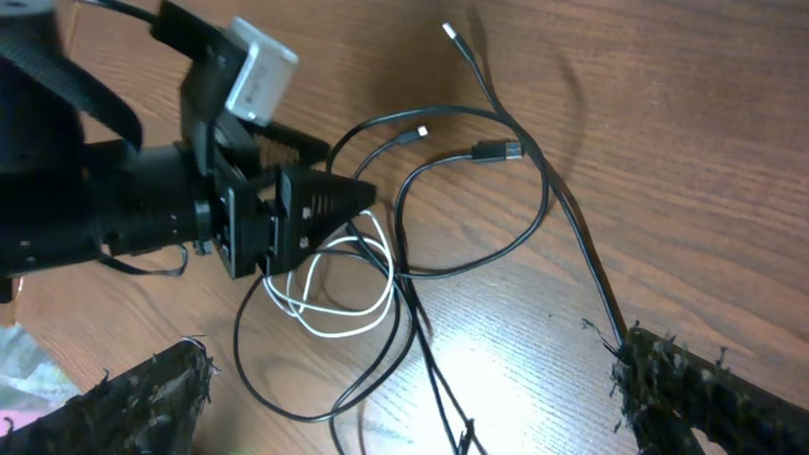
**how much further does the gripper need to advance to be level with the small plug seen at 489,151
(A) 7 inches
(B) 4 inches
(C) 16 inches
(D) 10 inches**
D

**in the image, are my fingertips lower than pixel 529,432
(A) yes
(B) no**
B

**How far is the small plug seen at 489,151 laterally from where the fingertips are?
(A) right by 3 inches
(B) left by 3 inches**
A

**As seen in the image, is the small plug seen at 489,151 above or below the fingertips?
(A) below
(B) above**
B

